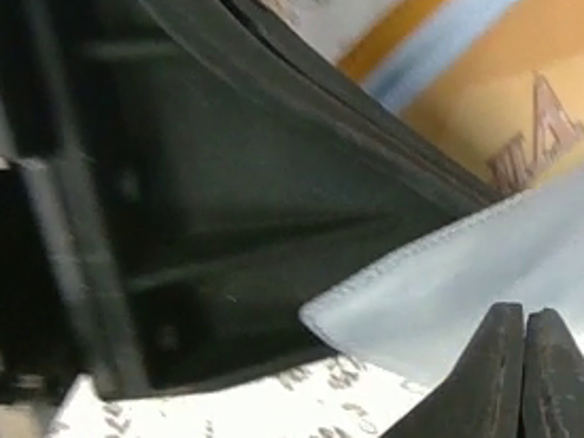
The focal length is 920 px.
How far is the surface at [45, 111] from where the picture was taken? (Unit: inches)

Maybe 6.0 inches.

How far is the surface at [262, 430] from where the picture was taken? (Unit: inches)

Maybe 9.7 inches.

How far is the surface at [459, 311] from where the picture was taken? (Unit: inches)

Maybe 6.8 inches.

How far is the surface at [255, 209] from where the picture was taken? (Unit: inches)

Maybe 6.8 inches.

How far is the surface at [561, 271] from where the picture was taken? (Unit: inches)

Maybe 6.7 inches.

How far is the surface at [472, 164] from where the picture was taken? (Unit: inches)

Maybe 8.0 inches.

